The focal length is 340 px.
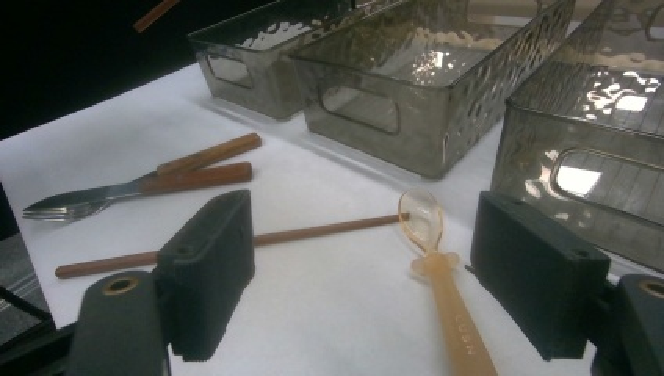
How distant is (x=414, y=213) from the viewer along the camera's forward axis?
0.785ft

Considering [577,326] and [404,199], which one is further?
[404,199]

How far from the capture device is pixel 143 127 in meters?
0.402

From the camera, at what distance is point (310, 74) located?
286mm

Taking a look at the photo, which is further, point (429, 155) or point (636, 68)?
point (636, 68)

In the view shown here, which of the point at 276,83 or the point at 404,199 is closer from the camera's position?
the point at 404,199

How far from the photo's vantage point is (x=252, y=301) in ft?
0.673

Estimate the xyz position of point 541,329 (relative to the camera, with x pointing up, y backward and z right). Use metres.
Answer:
(-0.031, -0.074, 0.046)

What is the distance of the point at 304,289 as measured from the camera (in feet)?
0.679

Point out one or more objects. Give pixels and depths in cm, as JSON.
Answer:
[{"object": "amber plastic spoon", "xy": [439, 265], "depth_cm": 19.4}]

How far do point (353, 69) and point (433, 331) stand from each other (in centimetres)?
18.3

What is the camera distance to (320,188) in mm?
274

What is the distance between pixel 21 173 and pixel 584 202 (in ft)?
1.661

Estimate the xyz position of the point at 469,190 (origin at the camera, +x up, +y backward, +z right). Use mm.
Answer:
(-1, -249, 101)

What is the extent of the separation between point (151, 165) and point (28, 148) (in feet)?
0.646

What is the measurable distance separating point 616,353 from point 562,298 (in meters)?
0.011

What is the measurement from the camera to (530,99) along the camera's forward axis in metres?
0.214

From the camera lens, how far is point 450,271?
0.190 meters
